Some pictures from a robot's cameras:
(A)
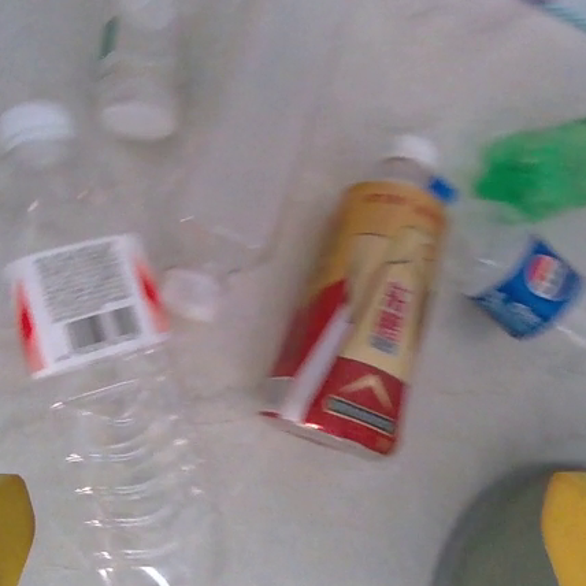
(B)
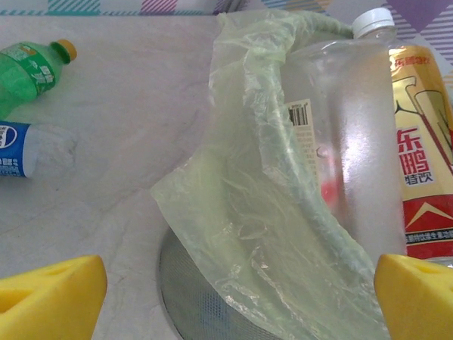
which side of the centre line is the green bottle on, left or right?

left

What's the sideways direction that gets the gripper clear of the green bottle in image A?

left

